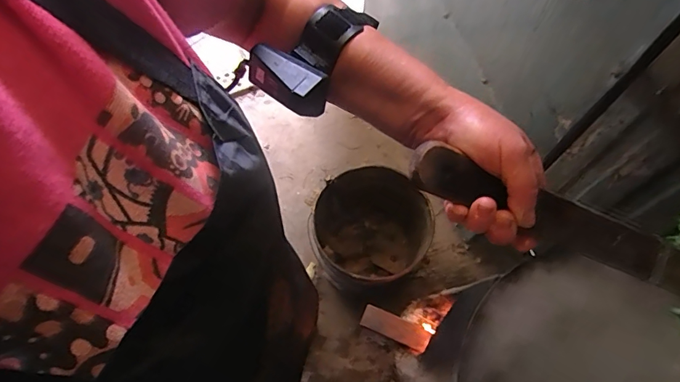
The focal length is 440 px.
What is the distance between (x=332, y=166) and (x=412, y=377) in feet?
2.51

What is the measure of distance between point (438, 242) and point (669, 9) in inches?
35.97

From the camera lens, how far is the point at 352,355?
1241mm

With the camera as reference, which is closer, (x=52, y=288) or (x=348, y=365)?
(x=52, y=288)

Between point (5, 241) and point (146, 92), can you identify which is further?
point (146, 92)

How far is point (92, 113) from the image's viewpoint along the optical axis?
188mm

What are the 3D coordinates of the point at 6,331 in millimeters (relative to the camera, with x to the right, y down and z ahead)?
(-128, 54, 171)

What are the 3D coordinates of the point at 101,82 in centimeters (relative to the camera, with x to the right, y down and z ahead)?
(-9.7, -4.4, 18.0)

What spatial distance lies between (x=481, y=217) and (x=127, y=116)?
22.4cm

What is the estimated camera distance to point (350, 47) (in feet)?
1.11

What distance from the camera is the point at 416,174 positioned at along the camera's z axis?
294mm

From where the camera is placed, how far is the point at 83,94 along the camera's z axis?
18.2cm

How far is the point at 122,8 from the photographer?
8.06 inches

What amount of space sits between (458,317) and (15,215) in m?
0.77

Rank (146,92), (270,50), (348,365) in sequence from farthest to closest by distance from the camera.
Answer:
(348,365) > (270,50) > (146,92)

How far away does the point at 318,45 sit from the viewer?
1.132ft

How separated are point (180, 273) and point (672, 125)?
0.88 metres

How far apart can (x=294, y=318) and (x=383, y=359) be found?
22.27 inches

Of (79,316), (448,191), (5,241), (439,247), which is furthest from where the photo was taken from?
(439,247)

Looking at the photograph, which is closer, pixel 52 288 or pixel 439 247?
pixel 52 288

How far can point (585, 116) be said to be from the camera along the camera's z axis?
0.71m

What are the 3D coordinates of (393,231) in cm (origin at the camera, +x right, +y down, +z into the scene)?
(16.8, 12.8, 138.1)

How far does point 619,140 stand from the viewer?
0.91m
